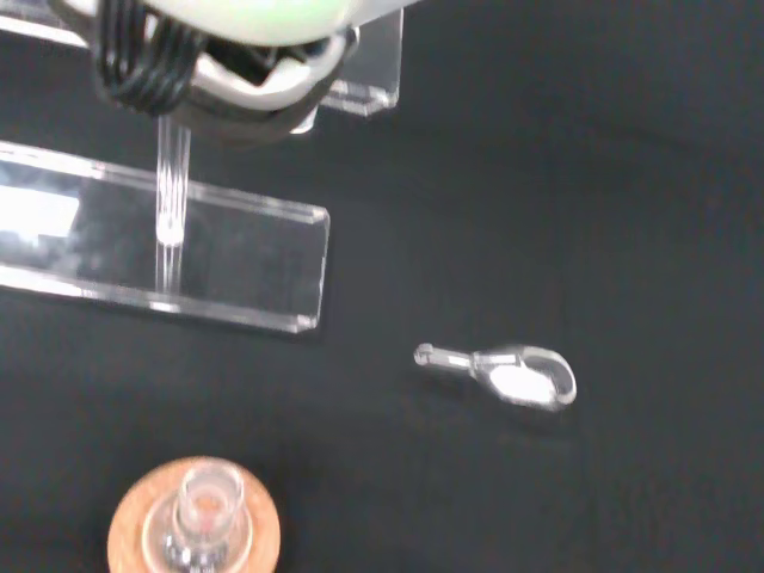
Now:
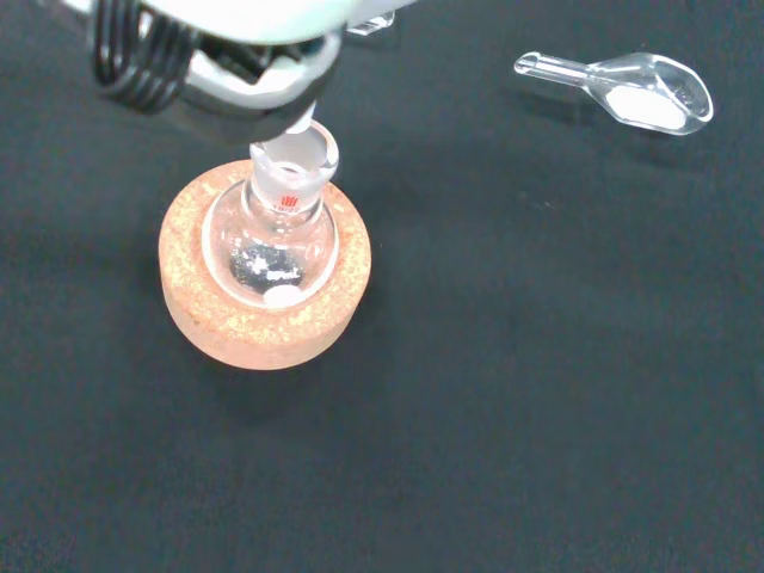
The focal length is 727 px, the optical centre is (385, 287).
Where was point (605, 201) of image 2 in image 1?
[486, 469]
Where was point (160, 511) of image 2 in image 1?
out of view
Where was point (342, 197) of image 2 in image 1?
[260, 488]
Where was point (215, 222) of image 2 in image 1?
[153, 523]
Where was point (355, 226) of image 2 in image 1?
[268, 514]
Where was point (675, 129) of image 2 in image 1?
[547, 404]
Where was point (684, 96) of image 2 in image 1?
[551, 376]
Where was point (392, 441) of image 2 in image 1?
out of view
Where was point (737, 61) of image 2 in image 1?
[601, 339]
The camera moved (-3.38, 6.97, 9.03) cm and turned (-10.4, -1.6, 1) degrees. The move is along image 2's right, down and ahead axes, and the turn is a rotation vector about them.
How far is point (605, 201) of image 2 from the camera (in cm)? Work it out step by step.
Match in image 1: (486, 469)
Lens distortion: small
Corrected for the turn = (486, 469) rotated by (10.4, 1.6, -1) degrees = (506, 332)
Disparity in y = 332 − 201 = 131 px
Pixels from centre = 332 − 287 = 45 px
Depth = (focal length × move down − pixels from centre × move ahead) ÷ disparity = (727 × 6.97 − 45 × 9.03) ÷ 131 = (5067.19 − 406.35) ÷ 131 = 4660.84 ÷ 131 = 35.6 cm
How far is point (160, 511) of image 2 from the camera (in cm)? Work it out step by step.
Match in image 1: out of view, so can't triangulate
Depth ≈ 25.5 cm
